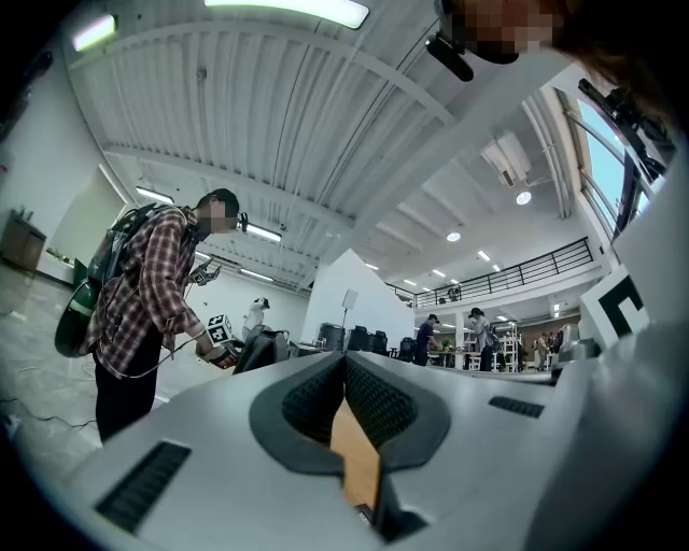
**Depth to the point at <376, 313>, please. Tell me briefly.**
I'd say 4.46 m.

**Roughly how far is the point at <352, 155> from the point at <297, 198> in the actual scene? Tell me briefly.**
About 1.09 m apart.

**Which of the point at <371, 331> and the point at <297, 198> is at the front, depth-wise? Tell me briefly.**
The point at <297, 198>, I think.

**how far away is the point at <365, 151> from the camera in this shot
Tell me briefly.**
It's roughly 1.67 m from the lens.

